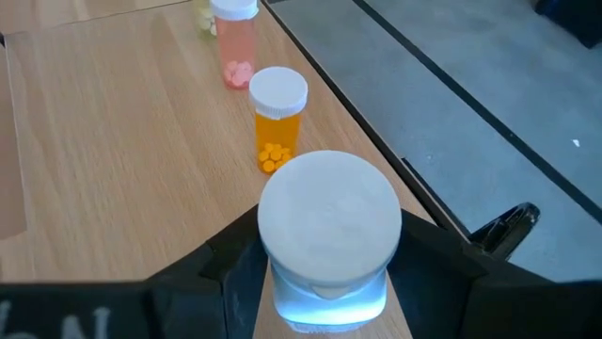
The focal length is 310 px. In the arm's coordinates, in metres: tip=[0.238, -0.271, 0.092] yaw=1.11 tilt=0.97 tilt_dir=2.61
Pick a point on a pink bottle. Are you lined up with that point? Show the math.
Pink bottle: pixel (239, 50)
Spot straight below the gripper: (329, 220)
Error right in the picture ~ -0.047 m
Error up in the picture ~ 0.121 m
Picture right, in the arm's axes = (cos(yaw), sin(yaw)) = (cos(1.11), sin(1.11)) = (0.445, 0.896)
Picture up, in the arm's axes = (-sin(yaw), cos(yaw)) = (-0.896, 0.445)
Move = error right * picture right + error up * picture up = -0.047 * (0.445, 0.896) + 0.121 * (-0.896, 0.445) = (-0.129, 0.012) m
Target = tip + move = (0.238, -0.271) + (-0.129, 0.012) = (0.109, -0.259) m
Distance to move = sqrt((-0.129)**2 + 0.012**2) = 0.130 m
Lined up (within 0.02 m)? 0.130 >= 0.02, so no
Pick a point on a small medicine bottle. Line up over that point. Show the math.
Small medicine bottle: pixel (278, 85)
Spot straight below the gripper: (329, 220)
Error right in the picture ~ -0.021 m
Error up in the picture ~ 0.058 m
Picture right, in the arm's axes = (cos(yaw), sin(yaw)) = (cos(1.11), sin(1.11)) = (0.445, 0.896)
Picture up, in the arm's axes = (-sin(yaw), cos(yaw)) = (-0.896, 0.445)
Move = error right * picture right + error up * picture up = -0.021 * (0.445, 0.896) + 0.058 * (-0.896, 0.445) = (-0.061, 0.007) m
Target = tip + move = (0.238, -0.271) + (-0.061, 0.007) = (0.177, -0.264) m
Distance to move = sqrt((-0.061)**2 + 0.007**2) = 0.061 m
Lined up before the move (within 0.02 m)? 0.061 >= 0.02, so no
